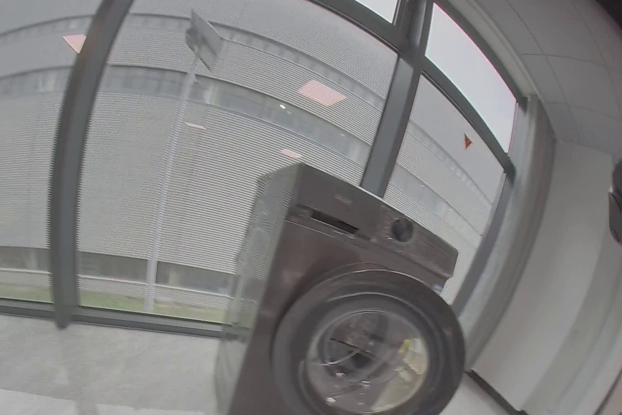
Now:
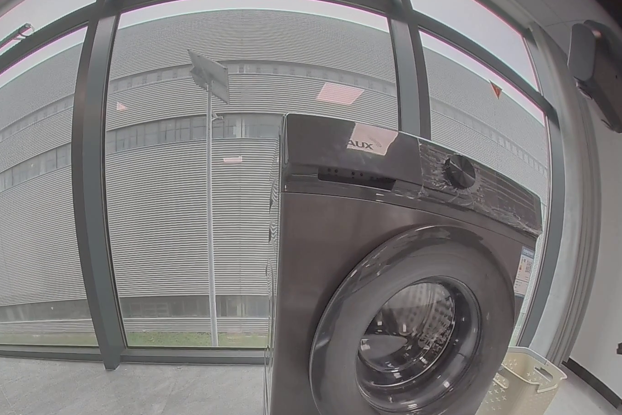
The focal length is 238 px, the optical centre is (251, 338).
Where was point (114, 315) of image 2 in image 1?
[71, 272]
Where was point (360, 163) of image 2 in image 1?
[339, 213]
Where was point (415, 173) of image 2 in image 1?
[373, 226]
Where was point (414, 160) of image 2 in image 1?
[374, 217]
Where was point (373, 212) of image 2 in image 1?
[338, 247]
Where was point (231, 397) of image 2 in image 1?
[182, 365]
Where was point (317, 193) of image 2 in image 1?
[307, 227]
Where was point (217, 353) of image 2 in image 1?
[167, 323]
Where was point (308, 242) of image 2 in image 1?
[292, 258]
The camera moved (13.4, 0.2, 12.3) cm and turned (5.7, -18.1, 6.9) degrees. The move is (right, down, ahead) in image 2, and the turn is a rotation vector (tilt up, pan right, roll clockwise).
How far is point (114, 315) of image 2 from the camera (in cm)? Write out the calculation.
In image 1: (71, 272)
Lens distortion: too large to triangulate
Estimated depth ≈ 113.9 cm
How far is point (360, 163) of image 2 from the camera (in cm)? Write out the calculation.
In image 1: (339, 213)
Lens distortion: too large to triangulate
Estimated depth ≈ 26.8 cm
